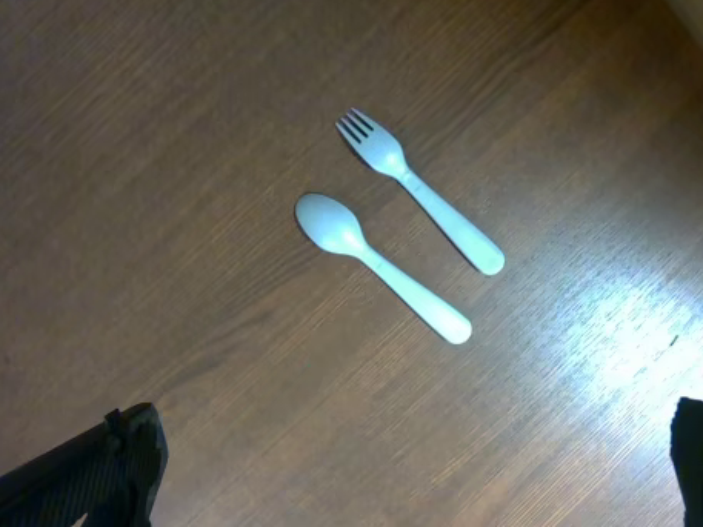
- In a Cartesian frame with y pointing up over the image, would subtracting the y of the white spoon at (328, 222) from the y of the fork at (369, 140) give a negative or positive number?
- Positive.
- In a sideways sweep starting at the far left edge of the camera view, does the gripper line up with the white spoon at (328, 222) after or before its current spot?
- Before.
